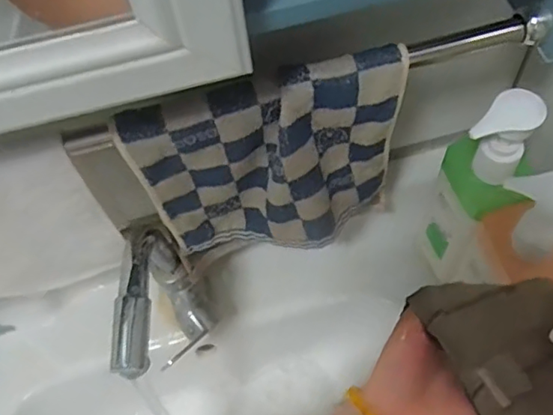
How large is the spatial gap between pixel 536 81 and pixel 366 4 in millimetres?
315

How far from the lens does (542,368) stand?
1.249 feet

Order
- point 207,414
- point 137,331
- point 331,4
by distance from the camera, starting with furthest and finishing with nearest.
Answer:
point 207,414 > point 137,331 > point 331,4

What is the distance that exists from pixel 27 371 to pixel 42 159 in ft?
1.259

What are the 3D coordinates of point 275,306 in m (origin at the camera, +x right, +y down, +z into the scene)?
(-0.001, 0.118, 0.679)

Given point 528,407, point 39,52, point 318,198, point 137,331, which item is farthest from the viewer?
point 318,198

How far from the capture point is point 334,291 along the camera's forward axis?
0.690 meters

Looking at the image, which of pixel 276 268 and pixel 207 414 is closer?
pixel 276 268

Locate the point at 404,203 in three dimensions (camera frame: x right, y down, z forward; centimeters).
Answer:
(15.0, -0.5, 66.7)

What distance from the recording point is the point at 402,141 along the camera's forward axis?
24.87 inches

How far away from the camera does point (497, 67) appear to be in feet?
1.922

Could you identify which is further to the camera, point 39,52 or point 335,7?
point 335,7

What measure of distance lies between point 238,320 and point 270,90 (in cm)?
36.7

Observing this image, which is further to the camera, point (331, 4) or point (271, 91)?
point (271, 91)

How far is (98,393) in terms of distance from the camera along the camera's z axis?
69.7cm

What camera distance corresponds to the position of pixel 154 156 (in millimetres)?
404

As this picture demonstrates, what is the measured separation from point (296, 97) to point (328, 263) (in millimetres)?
329

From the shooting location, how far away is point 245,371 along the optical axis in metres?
0.741

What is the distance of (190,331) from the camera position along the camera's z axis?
23.29 inches

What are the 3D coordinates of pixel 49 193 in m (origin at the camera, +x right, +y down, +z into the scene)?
(-0.166, -0.010, 0.417)

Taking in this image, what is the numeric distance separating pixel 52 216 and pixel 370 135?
0.255m

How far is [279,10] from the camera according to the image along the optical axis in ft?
0.982

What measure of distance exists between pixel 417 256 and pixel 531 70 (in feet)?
0.802
